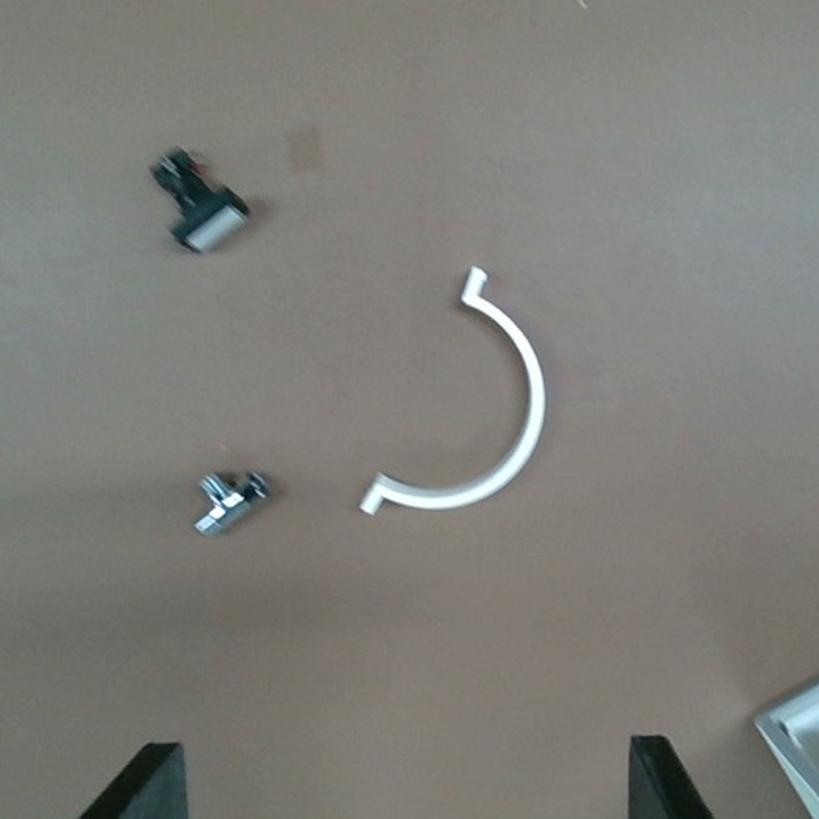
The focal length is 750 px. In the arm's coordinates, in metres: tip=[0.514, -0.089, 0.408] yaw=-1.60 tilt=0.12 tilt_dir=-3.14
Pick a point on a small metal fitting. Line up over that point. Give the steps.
Small metal fitting: at (233, 501)
Where the gripper would land: (442, 443)
Offset right in the picture ~ -0.155 m
Offset up in the picture ~ -0.037 m
Picture right, in the arm's axes = (cos(yaw), sin(yaw)) = (cos(-1.60), sin(-1.60)) = (-0.029, -1.000)
Picture up, in the arm's axes = (-sin(yaw), cos(yaw)) = (1.000, -0.029)
Move = offset right * picture right + offset up * picture up = -0.155 * (-0.029, -1.000) + (-0.037) * (1.000, -0.029) = (-0.033, 0.156) m
New position = tip + move = (0.514, -0.089) + (-0.033, 0.156) = (0.481, 0.067) m
Distance to move = sqrt((-0.033)**2 + 0.156**2) = 0.159 m
Lined up before the move (within 0.02 m)? 0.159 >= 0.02, so no
